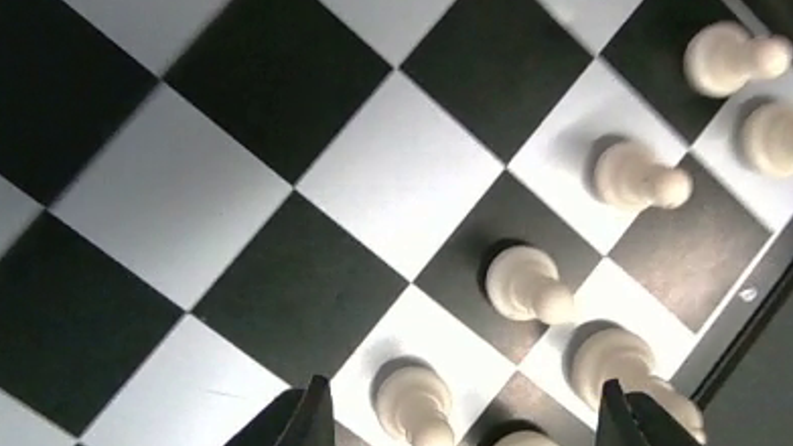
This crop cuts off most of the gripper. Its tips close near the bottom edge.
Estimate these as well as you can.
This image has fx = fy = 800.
Measured from the fingertips in the gripper frame, the white pawn @ (729, 59) lies 6 cm to the right, 2 cm up and 9 cm forward.
